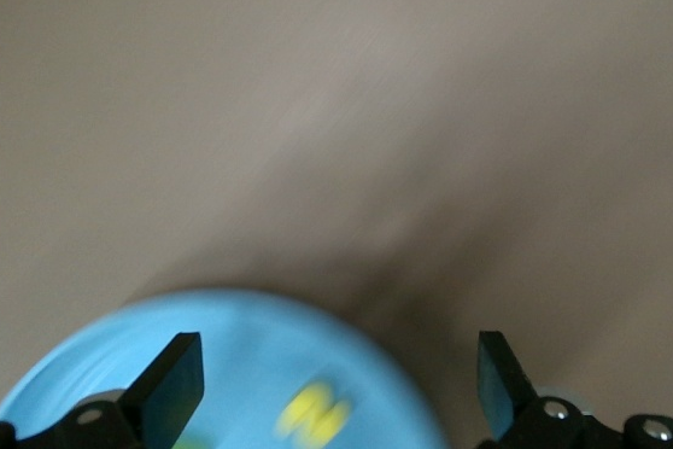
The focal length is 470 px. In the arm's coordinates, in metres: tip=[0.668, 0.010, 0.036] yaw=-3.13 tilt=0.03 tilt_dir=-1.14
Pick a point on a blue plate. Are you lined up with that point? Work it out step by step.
Blue plate: at (293, 379)
Spot straight below the gripper: (349, 299)
Error right in the picture ≈ -0.024 m
Error up in the picture ≈ -0.032 m
Picture right, in the arm's axes = (cos(yaw), sin(yaw)) = (cos(-3.13), sin(-3.13)) = (-1.000, -0.012)
Picture up, in the arm's axes = (-sin(yaw), cos(yaw)) = (0.012, -1.000)
Move = error right × picture right + error up × picture up = -0.024 × (-1.000, -0.012) + (-0.032) × (0.012, -1.000) = (0.024, 0.032) m
New position = tip + move = (0.668, 0.010) + (0.024, 0.032) = (0.692, 0.042) m
Length of the move = √(0.024² + 0.032²) = 0.040 m
Lined up (within 0.02 m)? 0.040 ≥ 0.02, so no
